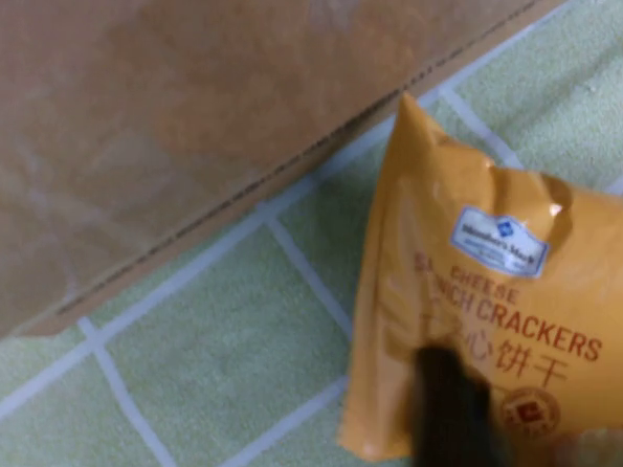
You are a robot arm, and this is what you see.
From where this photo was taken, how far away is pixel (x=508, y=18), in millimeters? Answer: 134 mm.
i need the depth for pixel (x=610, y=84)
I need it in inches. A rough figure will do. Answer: 5 in.
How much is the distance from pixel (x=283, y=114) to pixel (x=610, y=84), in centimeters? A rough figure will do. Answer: 7 cm.
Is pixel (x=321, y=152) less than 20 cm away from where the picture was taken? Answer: Yes.
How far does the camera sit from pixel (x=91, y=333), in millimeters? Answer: 136 mm.
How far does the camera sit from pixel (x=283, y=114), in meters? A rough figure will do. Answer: 0.12 m.
